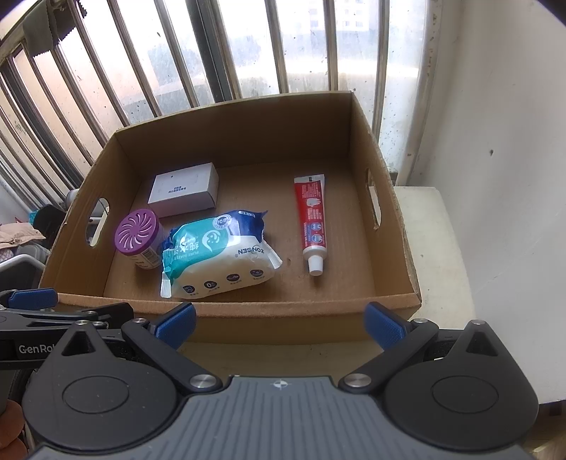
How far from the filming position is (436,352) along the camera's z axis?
6.9 centimetres

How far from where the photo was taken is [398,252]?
18.0cm

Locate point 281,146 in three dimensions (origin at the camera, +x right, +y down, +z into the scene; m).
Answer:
(0.009, -0.130, 0.358)

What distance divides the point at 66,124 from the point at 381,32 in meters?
0.928

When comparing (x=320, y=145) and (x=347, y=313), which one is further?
(x=320, y=145)

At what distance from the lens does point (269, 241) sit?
310 millimetres

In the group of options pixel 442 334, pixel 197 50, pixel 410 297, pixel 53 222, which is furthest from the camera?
pixel 53 222

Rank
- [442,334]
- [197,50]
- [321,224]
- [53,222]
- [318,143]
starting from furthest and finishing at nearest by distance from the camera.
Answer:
[53,222] → [197,50] → [318,143] → [321,224] → [442,334]

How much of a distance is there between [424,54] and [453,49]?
0.101 meters

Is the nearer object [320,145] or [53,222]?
[320,145]

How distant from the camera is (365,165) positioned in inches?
10.73

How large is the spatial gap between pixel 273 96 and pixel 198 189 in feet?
0.511

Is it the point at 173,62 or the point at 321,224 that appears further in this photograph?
the point at 173,62

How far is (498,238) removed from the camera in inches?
15.66

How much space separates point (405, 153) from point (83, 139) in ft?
3.412

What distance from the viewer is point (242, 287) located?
282 millimetres

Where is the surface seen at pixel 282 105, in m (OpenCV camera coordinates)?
(0.009, -0.170, 0.307)

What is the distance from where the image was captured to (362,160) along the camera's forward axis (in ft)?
0.933

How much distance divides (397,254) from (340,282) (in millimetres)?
97

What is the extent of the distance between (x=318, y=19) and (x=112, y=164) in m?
0.494

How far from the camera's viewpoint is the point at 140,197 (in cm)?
38.5

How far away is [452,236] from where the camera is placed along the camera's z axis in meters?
0.281

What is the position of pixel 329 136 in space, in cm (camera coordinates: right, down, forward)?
(7.5, -14.0, 33.9)
